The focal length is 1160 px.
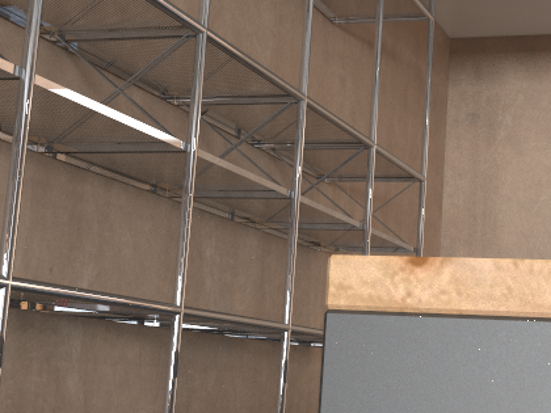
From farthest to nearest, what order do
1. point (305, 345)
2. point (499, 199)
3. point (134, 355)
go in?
point (499, 199) → point (305, 345) → point (134, 355)

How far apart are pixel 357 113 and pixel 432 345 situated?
3.95 meters

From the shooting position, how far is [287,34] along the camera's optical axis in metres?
3.77

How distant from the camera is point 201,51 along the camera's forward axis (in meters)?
2.37

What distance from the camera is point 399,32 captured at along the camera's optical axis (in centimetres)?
490

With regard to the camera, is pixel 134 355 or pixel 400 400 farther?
pixel 134 355

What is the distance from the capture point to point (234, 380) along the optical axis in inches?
135

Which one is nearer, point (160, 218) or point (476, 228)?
point (160, 218)

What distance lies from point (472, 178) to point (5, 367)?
11.4 ft

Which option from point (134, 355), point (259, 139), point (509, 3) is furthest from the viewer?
point (509, 3)

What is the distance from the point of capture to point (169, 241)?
3049 mm

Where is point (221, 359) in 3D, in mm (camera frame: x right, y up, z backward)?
(-152, -434, -3337)

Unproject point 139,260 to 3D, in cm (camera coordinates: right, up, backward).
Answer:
(-33, -13, -291)

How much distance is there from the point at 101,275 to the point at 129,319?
0.15 m

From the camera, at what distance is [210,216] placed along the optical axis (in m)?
3.27

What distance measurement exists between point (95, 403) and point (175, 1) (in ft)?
3.44

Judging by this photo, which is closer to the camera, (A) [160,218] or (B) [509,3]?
(A) [160,218]

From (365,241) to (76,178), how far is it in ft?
3.34

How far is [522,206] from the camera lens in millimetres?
5419

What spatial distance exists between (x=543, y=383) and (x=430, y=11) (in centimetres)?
364

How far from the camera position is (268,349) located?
3.65 m

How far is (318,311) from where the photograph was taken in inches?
159

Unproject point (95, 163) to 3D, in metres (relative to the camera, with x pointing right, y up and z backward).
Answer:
(-0.40, 0.10, -2.67)
